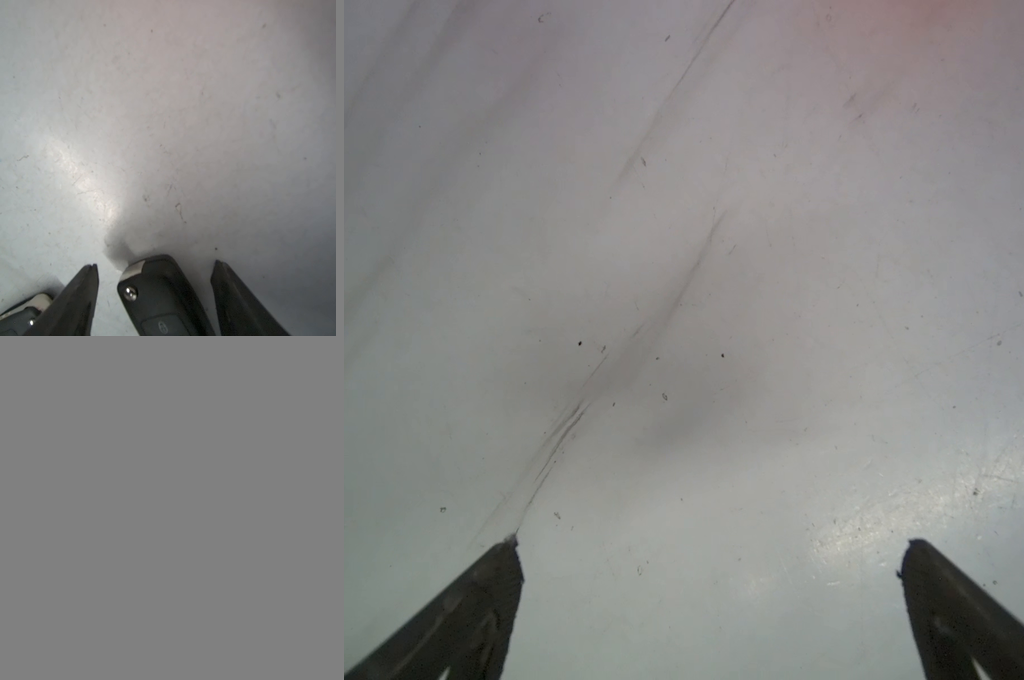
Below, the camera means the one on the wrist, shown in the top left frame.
Estimate the distance from the fingertips to the car key at pixel column 153, row 290. Report lengths in centimetres. Answer in JSON. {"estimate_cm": 0.7}
